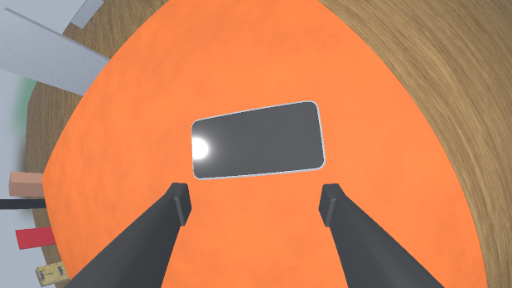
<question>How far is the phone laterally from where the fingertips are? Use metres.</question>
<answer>0.004m to the right</answer>
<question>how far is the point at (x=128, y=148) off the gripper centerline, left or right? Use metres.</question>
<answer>0.200m to the left</answer>
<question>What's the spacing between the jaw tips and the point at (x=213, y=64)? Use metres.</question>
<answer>0.200m</answer>
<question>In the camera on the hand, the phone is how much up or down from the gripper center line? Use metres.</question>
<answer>0.002m up</answer>
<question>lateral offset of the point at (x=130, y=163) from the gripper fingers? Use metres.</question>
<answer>0.194m to the left</answer>
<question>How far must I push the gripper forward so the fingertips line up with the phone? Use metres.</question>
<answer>0.100m</answer>
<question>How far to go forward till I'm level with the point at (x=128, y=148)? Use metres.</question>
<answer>0.161m</answer>
